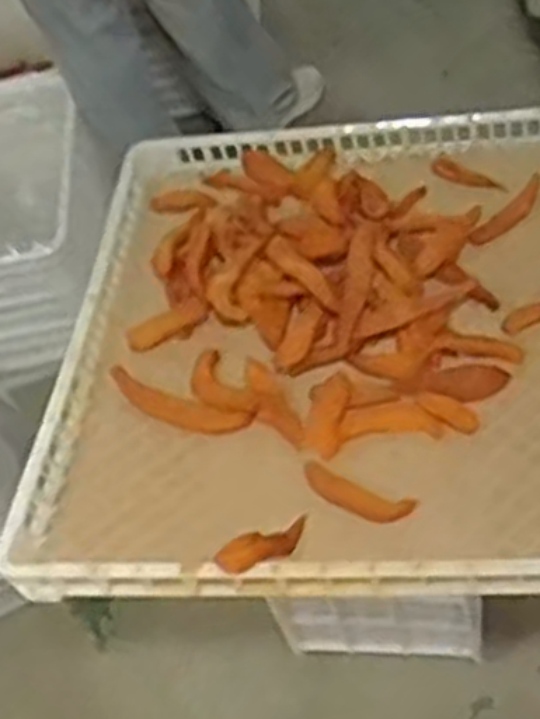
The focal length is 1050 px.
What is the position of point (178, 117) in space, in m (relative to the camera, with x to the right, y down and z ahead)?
(-0.196, -0.529, 2.333)

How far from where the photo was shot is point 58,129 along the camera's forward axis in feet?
6.938

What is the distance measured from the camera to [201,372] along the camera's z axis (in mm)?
1235

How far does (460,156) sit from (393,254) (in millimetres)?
259

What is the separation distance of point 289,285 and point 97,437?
0.286 meters

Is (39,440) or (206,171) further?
(206,171)

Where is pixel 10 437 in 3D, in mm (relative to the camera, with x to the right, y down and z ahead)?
(-433, 133, 1823)

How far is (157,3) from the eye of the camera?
2.006m

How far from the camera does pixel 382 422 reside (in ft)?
3.688

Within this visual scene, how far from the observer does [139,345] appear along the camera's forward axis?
128.8 centimetres

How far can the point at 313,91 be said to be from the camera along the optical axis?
2332 millimetres

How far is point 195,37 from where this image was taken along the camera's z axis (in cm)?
207.6

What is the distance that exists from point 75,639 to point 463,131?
0.966 metres

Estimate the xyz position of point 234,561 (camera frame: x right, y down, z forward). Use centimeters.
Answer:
(-3.4, 19.9, 104.1)

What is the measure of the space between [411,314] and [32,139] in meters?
1.167

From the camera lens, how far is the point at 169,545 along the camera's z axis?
1.141m

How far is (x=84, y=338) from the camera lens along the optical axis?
1321 mm

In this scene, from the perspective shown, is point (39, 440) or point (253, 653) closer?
point (39, 440)

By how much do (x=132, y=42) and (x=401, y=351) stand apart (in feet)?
4.056

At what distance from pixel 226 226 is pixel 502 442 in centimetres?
48.0
